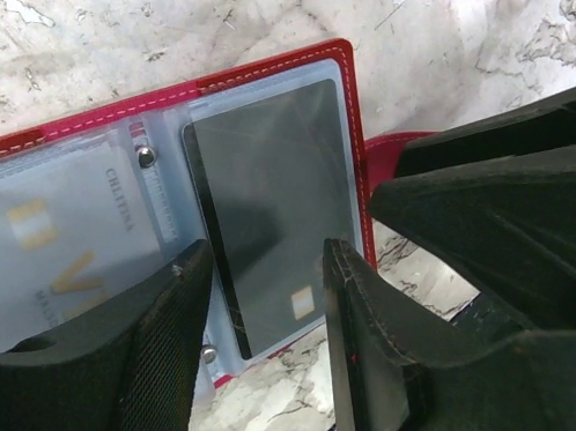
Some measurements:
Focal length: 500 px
For an arm entering from the right edge of the camera's view, which of the silver card @ <16, 251> or the black card @ <277, 193> is first in line?
the black card
After a left-right flip of the picture, where would the black card @ <277, 193> sit relative to the silver card @ <16, 251>: right or left?
left
